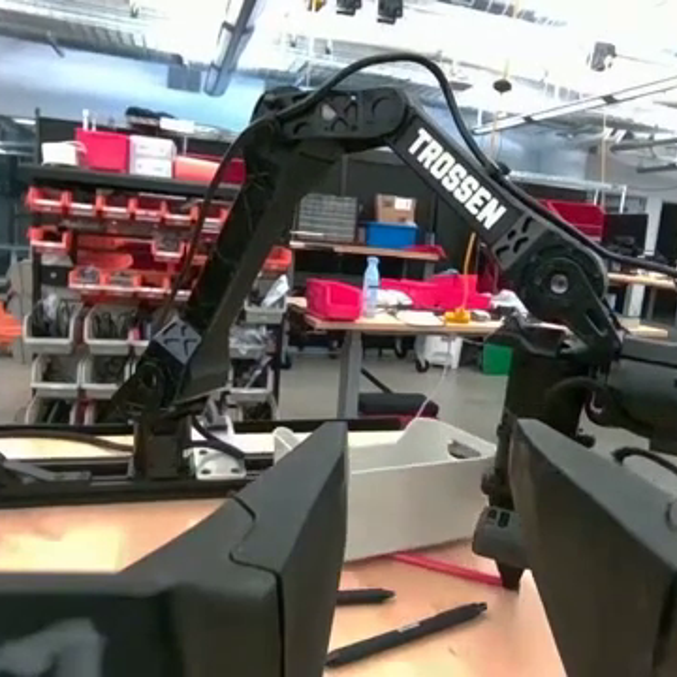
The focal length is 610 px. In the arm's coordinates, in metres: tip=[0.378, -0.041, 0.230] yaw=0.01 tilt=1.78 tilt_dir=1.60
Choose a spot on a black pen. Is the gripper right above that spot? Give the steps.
Black pen: at (461, 614)
Where the gripper would land: below the image
Error right in the image ≈ 0.077 m
Error up in the image ≈ 0.316 m
Image right, in the arm's axes = (cos(yaw), sin(yaw)) = (cos(0.01), sin(0.01)) = (1.000, 0.010)
Image up, in the arm's axes = (-sin(yaw), cos(yaw)) = (-0.010, 1.000)
Move = error right × image right + error up × image up = 0.077 × (1.000, 0.010) + 0.316 × (-0.010, 1.000) = (0.074, 0.317) m
Goal = tip + move = (0.378, -0.041) + (0.074, 0.317) = (0.452, 0.276) m
Distance to move = √(0.074² + 0.317²) = 0.326 m
Lined up (within 0.02 m)? 0.326 ≥ 0.02, so no
